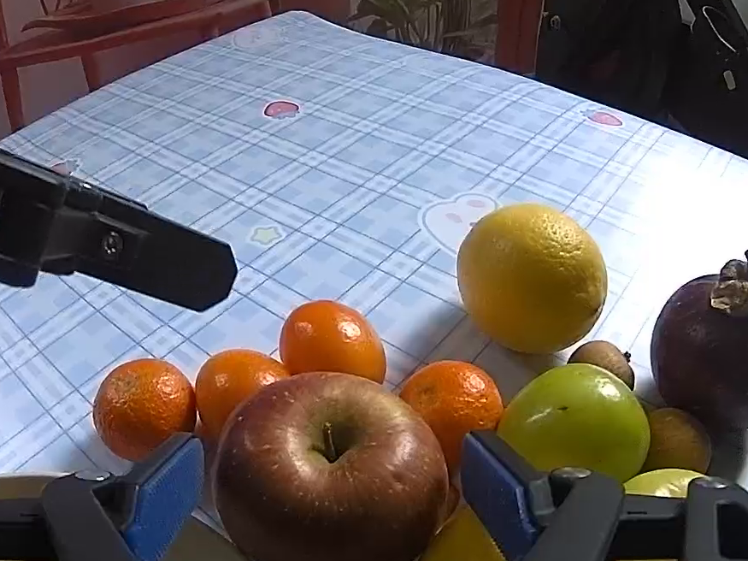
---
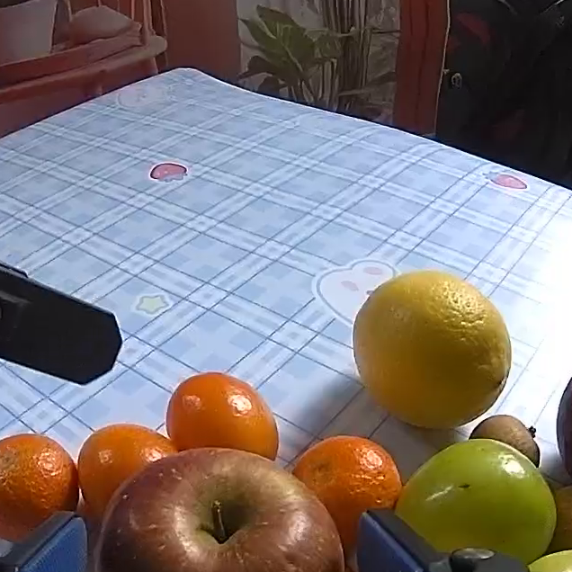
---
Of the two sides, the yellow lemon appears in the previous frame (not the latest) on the right.
